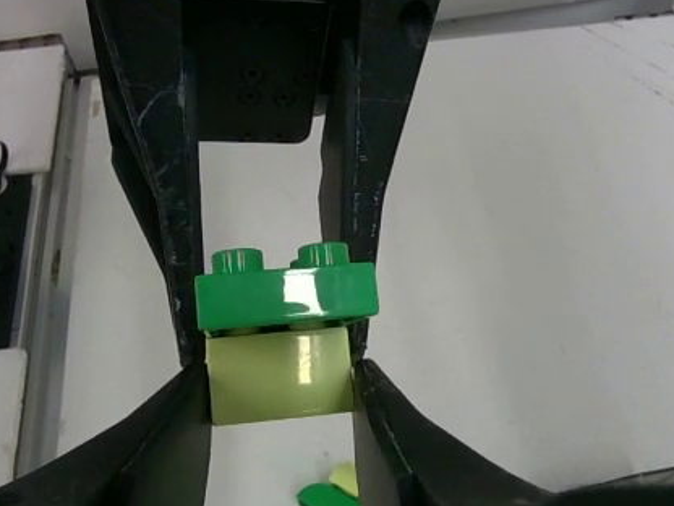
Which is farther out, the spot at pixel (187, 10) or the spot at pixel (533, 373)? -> spot at pixel (533, 373)
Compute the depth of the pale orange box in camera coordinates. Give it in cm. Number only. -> Not in view
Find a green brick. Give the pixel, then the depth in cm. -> (284, 294), 12.4 centimetres
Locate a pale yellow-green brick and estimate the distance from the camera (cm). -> (279, 375), 13.8 centimetres
